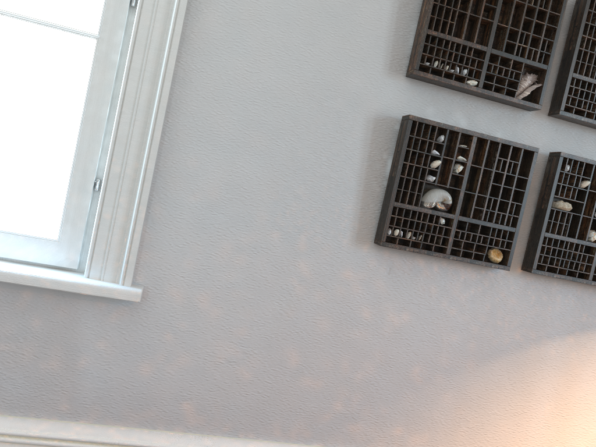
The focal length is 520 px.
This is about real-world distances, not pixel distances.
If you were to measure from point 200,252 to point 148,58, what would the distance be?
575 mm

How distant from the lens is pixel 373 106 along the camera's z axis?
1634mm

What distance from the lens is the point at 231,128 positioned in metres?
1.54

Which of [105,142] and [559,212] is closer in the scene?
[105,142]

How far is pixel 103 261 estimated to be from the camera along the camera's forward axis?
57.9 inches

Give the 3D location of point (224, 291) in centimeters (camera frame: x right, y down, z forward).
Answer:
(-22, 22, 157)

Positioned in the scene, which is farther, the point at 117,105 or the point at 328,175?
the point at 328,175

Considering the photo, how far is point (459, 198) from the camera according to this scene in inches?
64.7

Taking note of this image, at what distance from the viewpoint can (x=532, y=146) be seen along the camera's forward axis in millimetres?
1767

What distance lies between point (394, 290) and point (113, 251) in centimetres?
88

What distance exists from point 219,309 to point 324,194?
1.57 ft

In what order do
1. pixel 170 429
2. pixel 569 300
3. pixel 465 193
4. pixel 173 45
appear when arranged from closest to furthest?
1. pixel 173 45
2. pixel 170 429
3. pixel 465 193
4. pixel 569 300

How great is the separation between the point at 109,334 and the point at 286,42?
3.32 feet

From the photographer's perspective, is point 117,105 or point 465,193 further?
point 465,193

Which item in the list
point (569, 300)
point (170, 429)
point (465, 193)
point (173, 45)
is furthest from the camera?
point (569, 300)

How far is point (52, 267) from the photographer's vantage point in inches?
59.5

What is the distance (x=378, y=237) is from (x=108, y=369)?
90 centimetres

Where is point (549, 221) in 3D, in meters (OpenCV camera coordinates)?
(0.85, 0.00, 1.73)

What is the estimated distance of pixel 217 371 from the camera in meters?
1.57

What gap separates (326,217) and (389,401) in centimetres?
65

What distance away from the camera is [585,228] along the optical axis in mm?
1771

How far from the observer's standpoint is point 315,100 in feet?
5.23

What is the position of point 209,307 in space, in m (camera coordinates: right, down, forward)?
(-0.27, 0.26, 1.56)
